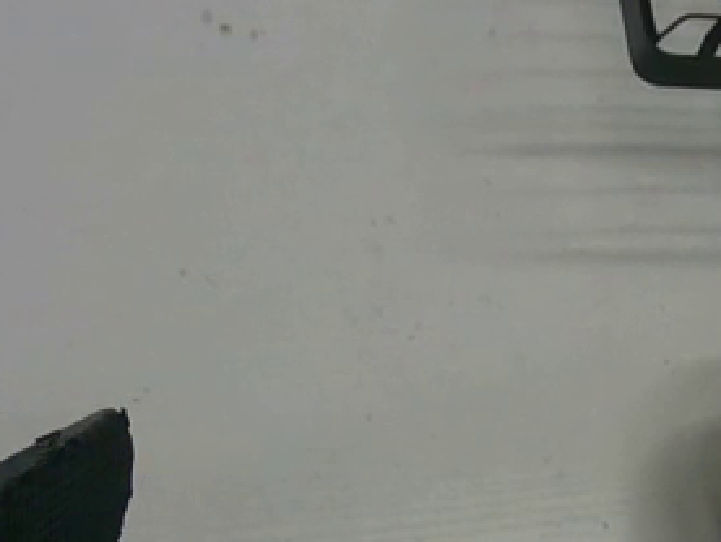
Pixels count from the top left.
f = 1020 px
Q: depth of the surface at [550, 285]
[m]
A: 0.460 meters.
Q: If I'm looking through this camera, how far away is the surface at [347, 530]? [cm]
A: 40.3 centimeters.
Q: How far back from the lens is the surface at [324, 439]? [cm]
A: 41.9 centimeters.
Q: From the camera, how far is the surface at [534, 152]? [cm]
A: 49.3 centimeters.
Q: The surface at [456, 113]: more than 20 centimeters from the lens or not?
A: Yes.
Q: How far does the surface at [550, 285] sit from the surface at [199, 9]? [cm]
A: 22.0 centimeters.
